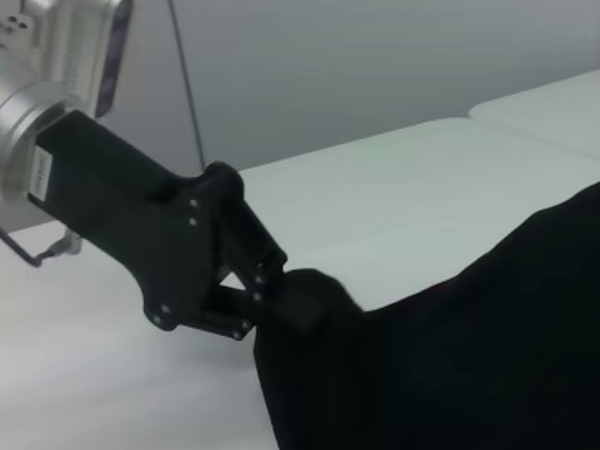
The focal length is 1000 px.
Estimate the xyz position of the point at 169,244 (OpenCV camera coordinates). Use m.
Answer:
(-0.054, 0.008, 0.424)

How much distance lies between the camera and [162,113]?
0.833 metres

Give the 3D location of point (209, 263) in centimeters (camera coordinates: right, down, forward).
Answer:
(-3.8, 1.6, 42.5)

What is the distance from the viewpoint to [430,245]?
58.5 cm

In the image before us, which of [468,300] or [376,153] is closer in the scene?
[468,300]

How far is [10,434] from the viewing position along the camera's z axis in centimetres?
46.8

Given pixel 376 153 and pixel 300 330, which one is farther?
pixel 376 153

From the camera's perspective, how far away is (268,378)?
17.71 inches

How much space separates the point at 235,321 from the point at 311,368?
0.041m

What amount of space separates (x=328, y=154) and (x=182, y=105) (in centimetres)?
13.4

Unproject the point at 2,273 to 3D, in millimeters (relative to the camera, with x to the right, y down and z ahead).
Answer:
(-190, 31, 663)

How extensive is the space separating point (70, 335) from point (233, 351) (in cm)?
10.6

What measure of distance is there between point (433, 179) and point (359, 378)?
29.0cm

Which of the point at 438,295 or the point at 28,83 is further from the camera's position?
the point at 438,295

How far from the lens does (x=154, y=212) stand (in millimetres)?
418

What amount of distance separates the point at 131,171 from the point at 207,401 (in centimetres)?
11.5

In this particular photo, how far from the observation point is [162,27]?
80.9 cm

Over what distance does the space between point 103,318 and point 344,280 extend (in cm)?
13.6

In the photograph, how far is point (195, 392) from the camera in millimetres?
472

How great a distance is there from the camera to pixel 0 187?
1.377 ft

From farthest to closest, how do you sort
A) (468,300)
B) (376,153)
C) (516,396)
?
1. (376,153)
2. (468,300)
3. (516,396)

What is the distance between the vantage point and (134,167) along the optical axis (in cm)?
41.9

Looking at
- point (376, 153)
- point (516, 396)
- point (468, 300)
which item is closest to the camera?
point (516, 396)
